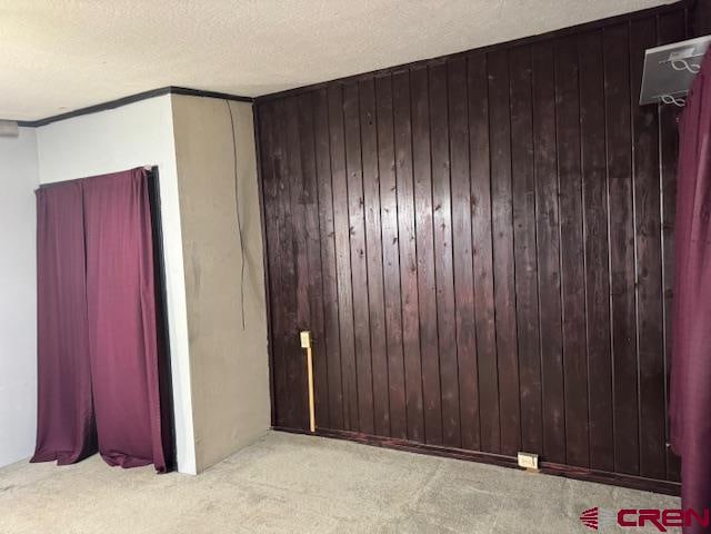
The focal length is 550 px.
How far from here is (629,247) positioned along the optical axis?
2.75 meters

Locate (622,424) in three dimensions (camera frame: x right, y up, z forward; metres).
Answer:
(1.37, -0.81, 2.83)

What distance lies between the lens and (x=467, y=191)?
10.3ft

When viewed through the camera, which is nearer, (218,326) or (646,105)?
(646,105)

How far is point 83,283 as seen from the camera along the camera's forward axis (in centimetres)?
369

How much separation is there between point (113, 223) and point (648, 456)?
130 inches

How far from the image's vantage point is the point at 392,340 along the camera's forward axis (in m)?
3.46

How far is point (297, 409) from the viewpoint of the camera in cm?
388

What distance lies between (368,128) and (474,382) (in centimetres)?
166

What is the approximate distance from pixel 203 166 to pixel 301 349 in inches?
54.4

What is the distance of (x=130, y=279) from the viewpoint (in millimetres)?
3418

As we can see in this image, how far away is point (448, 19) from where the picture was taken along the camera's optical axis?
253 cm

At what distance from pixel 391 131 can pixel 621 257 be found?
4.85 feet

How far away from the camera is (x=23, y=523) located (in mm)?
2875

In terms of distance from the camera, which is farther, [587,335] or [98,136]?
[98,136]

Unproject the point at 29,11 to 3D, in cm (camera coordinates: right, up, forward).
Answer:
(-125, 98, 212)

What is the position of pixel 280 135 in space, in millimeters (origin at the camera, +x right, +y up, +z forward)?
(-512, 898, 3770)

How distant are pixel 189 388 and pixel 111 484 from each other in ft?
2.32

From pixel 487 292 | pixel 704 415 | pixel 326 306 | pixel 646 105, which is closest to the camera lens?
pixel 704 415

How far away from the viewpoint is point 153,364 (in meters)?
3.33

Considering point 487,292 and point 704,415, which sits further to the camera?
point 487,292

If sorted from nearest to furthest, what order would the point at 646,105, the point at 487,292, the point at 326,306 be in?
the point at 646,105 → the point at 487,292 → the point at 326,306

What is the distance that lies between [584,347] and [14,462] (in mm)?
3766
